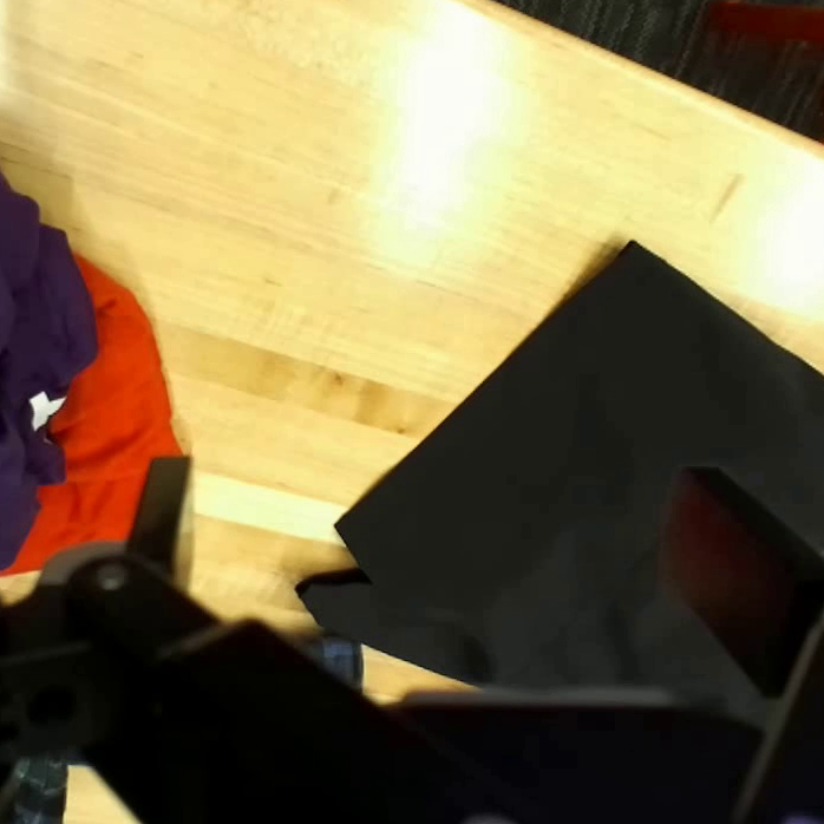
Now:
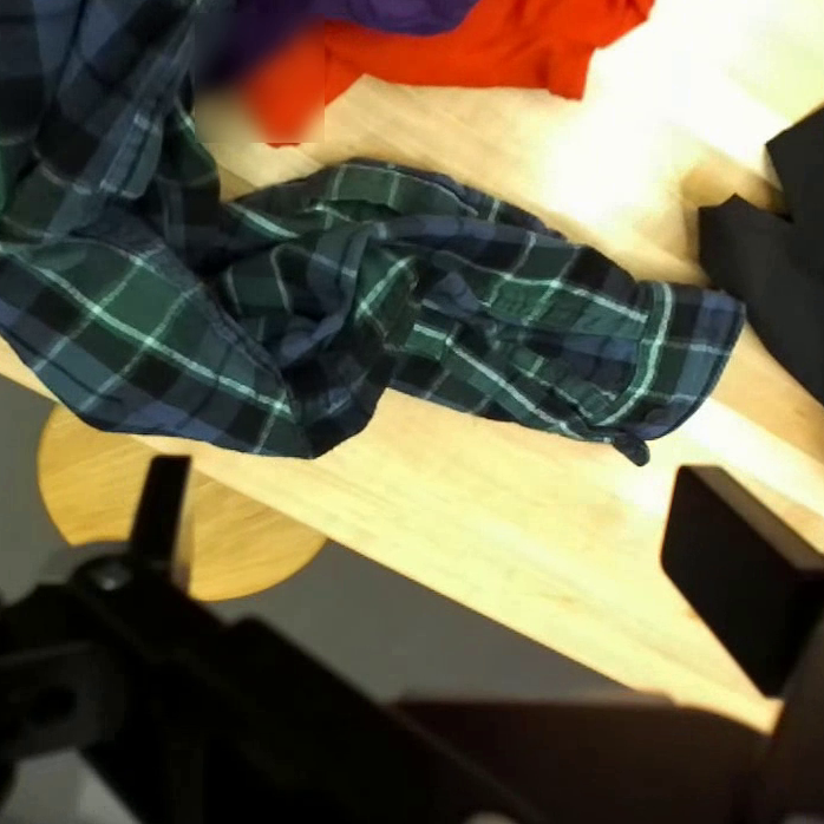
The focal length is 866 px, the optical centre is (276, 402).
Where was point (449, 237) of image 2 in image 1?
hidden
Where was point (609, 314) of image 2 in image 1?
hidden
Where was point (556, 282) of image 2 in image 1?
hidden
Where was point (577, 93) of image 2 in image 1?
hidden
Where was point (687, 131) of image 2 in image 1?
[267, 531]
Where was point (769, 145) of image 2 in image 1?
[336, 526]
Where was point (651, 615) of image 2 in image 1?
out of view
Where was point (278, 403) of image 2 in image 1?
out of view
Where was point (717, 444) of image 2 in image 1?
hidden
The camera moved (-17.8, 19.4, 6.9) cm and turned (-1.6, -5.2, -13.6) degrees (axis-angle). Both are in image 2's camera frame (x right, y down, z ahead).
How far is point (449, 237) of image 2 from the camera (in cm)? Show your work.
Same point in image 1: hidden, so can't triangulate
Estimated depth ≈ 40.1 cm
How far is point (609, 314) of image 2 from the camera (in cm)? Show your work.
Same point in image 1: hidden, so can't triangulate
Estimated depth ≈ 42.1 cm
